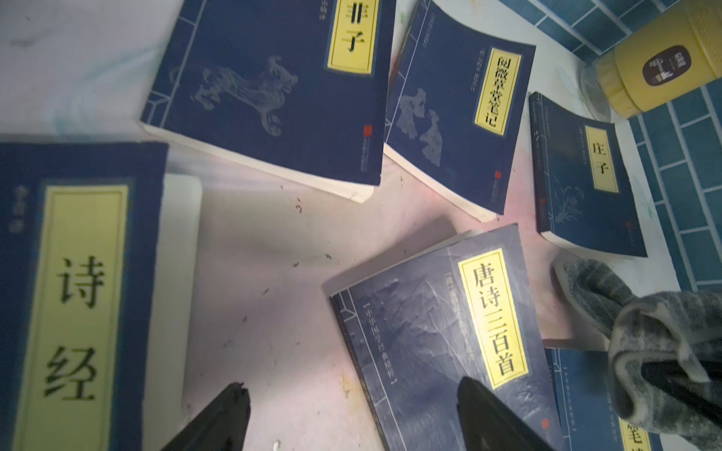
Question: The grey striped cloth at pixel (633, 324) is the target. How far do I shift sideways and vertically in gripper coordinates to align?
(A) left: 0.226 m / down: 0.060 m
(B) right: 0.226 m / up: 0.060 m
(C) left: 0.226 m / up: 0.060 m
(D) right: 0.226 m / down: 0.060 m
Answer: D

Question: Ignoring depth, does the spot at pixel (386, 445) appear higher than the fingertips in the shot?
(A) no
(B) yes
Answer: A

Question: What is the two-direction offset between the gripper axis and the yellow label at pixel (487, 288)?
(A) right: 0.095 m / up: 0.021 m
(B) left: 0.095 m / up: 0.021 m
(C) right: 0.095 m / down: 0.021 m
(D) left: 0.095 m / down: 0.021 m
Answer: C

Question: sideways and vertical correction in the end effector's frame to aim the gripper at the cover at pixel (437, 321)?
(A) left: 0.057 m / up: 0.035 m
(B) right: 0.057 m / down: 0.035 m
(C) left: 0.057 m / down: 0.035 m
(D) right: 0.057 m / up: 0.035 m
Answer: B

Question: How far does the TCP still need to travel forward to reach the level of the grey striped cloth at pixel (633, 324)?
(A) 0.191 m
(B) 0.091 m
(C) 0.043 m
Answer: B

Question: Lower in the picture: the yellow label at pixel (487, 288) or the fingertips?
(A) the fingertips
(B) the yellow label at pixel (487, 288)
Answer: A

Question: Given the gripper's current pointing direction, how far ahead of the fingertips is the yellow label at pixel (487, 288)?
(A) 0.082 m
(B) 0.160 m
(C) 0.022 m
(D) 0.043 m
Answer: A

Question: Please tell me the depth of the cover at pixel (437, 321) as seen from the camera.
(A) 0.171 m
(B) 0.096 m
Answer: A

